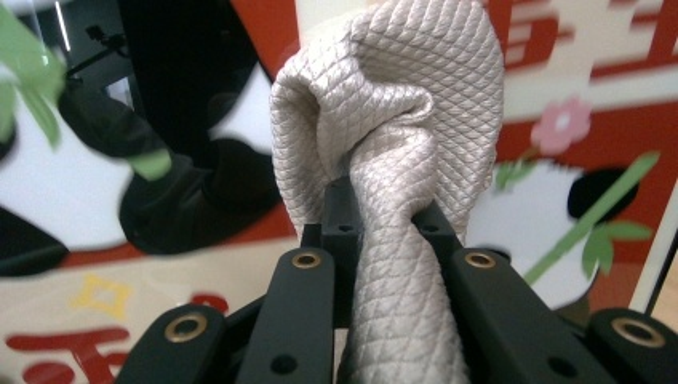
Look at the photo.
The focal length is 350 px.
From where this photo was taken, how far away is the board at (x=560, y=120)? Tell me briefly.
The distance between the lens and the board at (x=560, y=120) is 12.0 centimetres.
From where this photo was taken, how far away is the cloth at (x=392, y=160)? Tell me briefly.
The distance between the lens and the cloth at (x=392, y=160) is 9.0 centimetres.
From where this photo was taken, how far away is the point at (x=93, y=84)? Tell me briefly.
The distance between the lens and the point at (x=93, y=84) is 9.6 centimetres.
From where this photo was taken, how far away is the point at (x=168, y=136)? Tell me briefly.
The distance between the lens and the point at (x=168, y=136) is 10.5 centimetres.
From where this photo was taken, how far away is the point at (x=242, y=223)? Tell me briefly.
The distance between the lens and the point at (x=242, y=223) is 12.2 centimetres.
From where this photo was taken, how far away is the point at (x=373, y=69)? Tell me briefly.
The distance between the lens and the point at (x=373, y=69) is 8.6 centimetres.
